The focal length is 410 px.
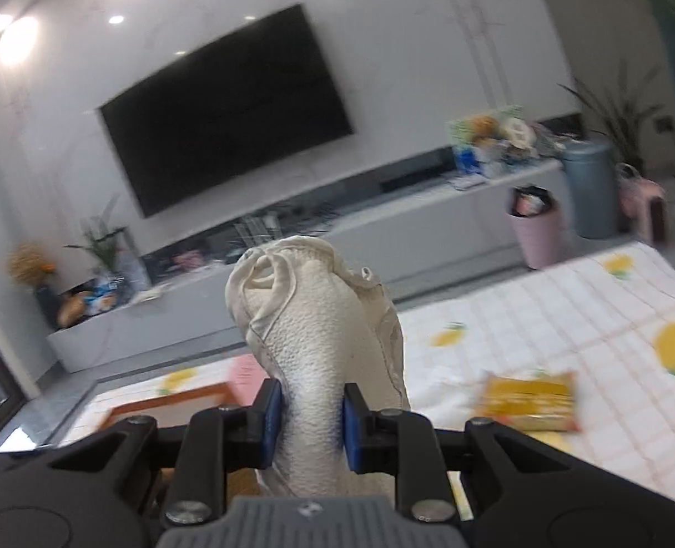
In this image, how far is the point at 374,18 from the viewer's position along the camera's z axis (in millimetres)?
1672

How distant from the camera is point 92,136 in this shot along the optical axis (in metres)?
1.957

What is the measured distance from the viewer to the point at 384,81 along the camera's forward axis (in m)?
1.785

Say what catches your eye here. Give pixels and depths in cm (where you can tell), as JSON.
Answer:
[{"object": "yellow snack packet", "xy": [530, 399], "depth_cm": 38.3}, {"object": "rolled cream towel", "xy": [318, 330], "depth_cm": 14.0}, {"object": "TV console", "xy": [318, 229]}, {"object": "grey bin", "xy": [590, 186], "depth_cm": 144.0}, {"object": "pink bin", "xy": [538, 229], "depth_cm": 138.0}, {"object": "lemon-print tablecloth", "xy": [623, 363], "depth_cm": 40.5}]

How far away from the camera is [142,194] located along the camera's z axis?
1.973 m

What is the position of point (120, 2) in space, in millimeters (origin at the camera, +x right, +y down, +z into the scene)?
(-1126, -1485, 1661)

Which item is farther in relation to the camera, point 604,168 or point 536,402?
point 604,168

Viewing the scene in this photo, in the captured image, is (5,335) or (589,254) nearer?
(589,254)

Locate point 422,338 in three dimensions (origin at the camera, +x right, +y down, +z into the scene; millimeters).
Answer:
(131, 98, 630)

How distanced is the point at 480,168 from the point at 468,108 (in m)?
0.299

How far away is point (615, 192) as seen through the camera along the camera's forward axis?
1427mm

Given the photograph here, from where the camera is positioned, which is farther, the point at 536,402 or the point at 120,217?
the point at 120,217

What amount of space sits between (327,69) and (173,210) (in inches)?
42.72

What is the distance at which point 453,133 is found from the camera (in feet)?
6.052

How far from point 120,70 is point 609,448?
7.910 feet

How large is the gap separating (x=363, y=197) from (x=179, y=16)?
1334 mm

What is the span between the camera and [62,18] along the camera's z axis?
168.7cm

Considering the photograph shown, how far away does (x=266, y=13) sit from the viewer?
168.8cm
